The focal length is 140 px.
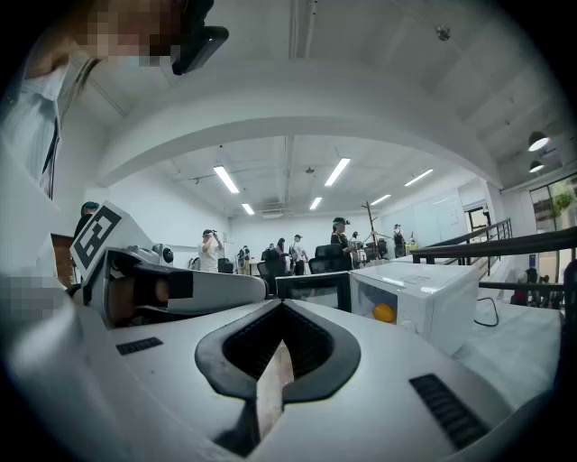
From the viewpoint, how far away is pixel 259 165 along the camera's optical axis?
3156 mm

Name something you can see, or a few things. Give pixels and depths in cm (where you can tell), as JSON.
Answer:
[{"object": "orange food", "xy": [383, 312], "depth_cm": 39.8}, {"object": "dark railing", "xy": [505, 249]}]

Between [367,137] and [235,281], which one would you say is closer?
[235,281]

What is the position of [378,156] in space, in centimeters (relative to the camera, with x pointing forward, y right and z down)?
(298.4, 245.9, -202.4)

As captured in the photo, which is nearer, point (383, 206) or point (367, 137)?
point (367, 137)

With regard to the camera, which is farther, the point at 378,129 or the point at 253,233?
the point at 253,233

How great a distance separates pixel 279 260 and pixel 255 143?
248.5 centimetres

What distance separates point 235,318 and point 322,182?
4.653 m

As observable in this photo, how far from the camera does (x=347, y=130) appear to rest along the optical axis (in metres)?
1.052

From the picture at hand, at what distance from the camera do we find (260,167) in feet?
10.594

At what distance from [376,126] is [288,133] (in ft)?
2.790

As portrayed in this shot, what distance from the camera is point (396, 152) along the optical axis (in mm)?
2724

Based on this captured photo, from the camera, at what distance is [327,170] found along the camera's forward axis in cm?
368.5

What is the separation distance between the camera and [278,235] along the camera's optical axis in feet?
16.984

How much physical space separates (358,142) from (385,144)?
0.760m

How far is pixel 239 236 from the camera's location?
17.183ft

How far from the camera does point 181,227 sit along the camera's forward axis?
9.981 ft

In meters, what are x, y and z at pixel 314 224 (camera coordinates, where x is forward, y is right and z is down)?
(5.177, 1.059, -0.290)
